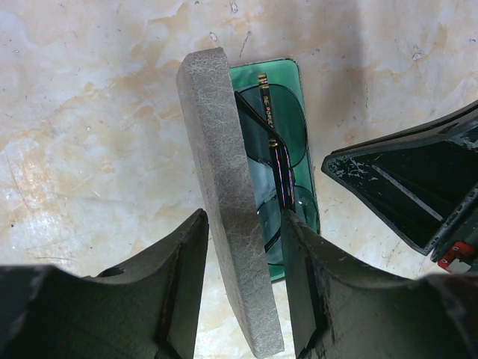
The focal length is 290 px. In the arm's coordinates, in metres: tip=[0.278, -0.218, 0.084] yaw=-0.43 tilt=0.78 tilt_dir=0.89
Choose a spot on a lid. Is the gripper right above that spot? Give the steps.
Lid: at (224, 172)
Going straight down, the gripper lands at: (244, 217)
Error right in the picture ≈ -0.013 m
Error up in the picture ≈ 0.025 m
Picture right, in the arm's axes = (cos(yaw), sin(yaw)) = (cos(-0.43), sin(-0.43)) = (0.909, -0.417)
Picture up, in the arm's axes = (-sin(yaw), cos(yaw)) = (0.417, 0.909)
Move = error right × picture right + error up × picture up = -0.013 × (0.909, -0.417) + 0.025 × (0.417, 0.909) = (-0.001, 0.028) m
Goal = tip + move = (0.278, -0.218) + (-0.001, 0.028) = (0.277, -0.190) m
Distance to move = √((-0.001)² + 0.028²) = 0.028 m
Lined up (within 0.02 m)? 0.028 ≥ 0.02, so no
